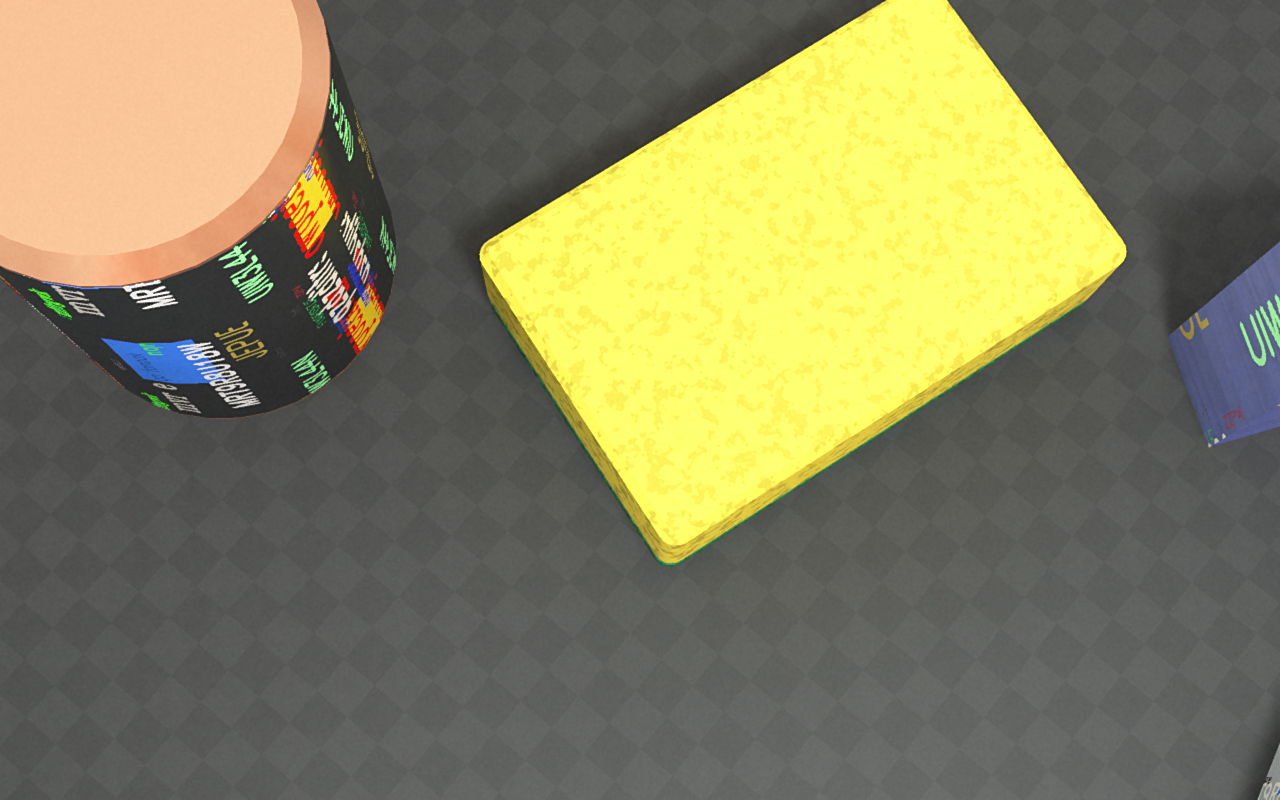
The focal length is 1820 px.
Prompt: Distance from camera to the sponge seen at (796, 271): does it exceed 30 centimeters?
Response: Yes.

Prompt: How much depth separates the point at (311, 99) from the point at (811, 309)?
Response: 6.8 centimeters.

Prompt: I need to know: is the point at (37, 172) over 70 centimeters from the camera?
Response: No.

